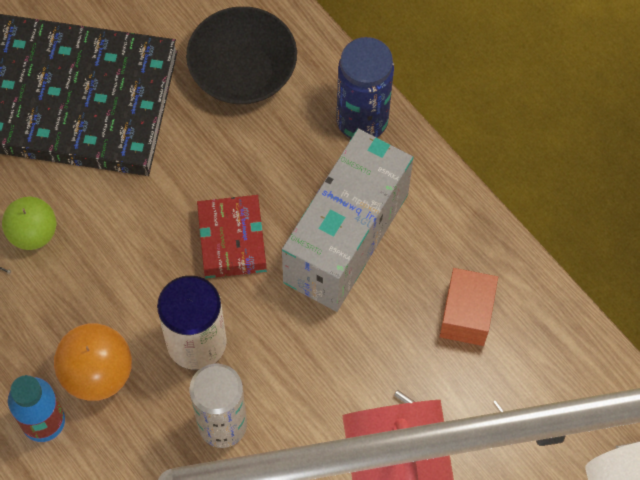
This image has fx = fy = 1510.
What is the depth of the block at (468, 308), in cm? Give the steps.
Actual size ≈ 7.7 cm
Edges: (462, 341), (475, 272)
Size in pixels = √((475 - 462)² + (341 - 272)²) = 70 px
Depth = focal length · actual size / size in pixels = 1510 · 7.7 / 70 = 166.1 cm
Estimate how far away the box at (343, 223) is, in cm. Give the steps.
Actual size ≈ 19.1 cm
Edges: (302, 292), (391, 145)
Size in pixels = √((391 - 302)² + (292 - 145)²) = 172 px
Depth = focal length · actual size / size in pixels = 1510 · 19.1 / 172 = 167.7 cm
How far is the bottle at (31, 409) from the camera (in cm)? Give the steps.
Actual size ≈ 4.6 cm
Edges: (16, 419), (55, 395)
Size in pixels = √((55 - 16)² + (419 - 395)²) = 46 px
Depth = focal length · actual size / size in pixels = 1510 · 4.6 / 46 = 151.0 cm
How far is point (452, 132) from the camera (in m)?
2.50
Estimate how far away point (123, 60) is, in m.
1.78
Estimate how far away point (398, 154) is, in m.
1.65
